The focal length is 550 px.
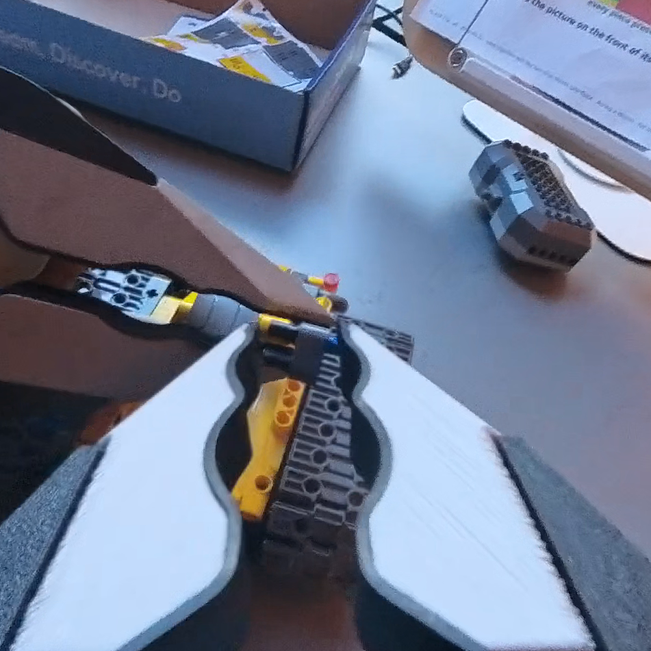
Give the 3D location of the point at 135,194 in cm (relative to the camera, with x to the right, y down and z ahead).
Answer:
(-5.0, -3.3, 14.8)

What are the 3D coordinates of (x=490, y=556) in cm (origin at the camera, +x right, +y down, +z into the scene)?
(2.2, 3.2, 7.3)

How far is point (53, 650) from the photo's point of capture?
0.190 feet

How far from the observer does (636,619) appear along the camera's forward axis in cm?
6.5

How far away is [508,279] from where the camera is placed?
1.225ft

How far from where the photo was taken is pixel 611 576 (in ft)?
0.231

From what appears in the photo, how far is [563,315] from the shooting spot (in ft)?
1.177

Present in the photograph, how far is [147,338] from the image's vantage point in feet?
0.506

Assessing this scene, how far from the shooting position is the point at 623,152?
360mm

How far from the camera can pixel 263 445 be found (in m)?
0.187

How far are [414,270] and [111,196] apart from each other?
9.55 inches

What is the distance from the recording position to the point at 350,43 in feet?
1.487

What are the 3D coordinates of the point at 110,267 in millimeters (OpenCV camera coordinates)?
(-59, -15, 152)
